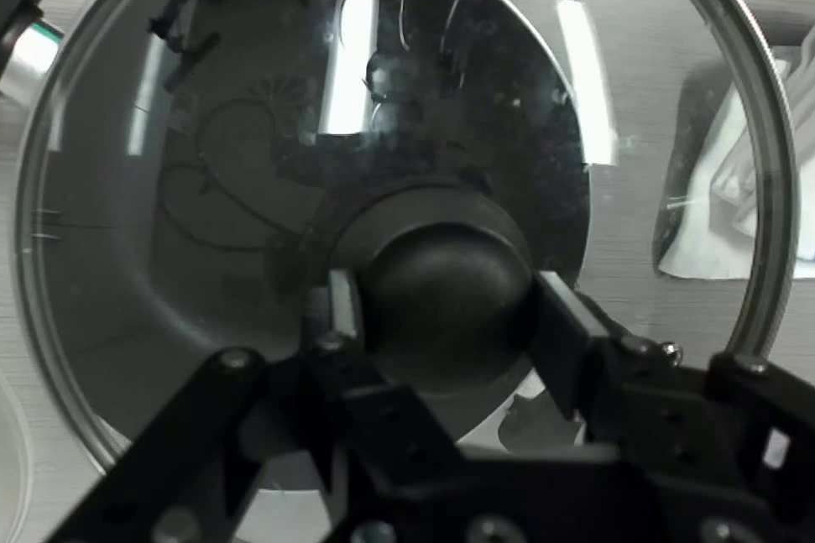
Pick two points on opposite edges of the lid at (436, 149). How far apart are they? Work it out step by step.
True span ≈ 24.3 cm
Opposite edges: (17, 222), (779, 90)
Span in pixels = sqrt((779 - 17)^2 + (222 - 90)^2) = 773 px
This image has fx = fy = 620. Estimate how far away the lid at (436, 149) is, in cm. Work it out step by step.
Distance from the camera = focal length * true span / span in pixels = 620 * 24.3 / 773 = 19.5 cm
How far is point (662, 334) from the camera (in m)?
0.42
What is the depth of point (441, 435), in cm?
9.2
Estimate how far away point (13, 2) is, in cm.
22.6
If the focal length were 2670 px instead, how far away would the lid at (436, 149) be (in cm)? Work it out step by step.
Distance from the camera = focal length * true span / span in pixels = 2670 * 24.3 / 773 = 83.9 cm
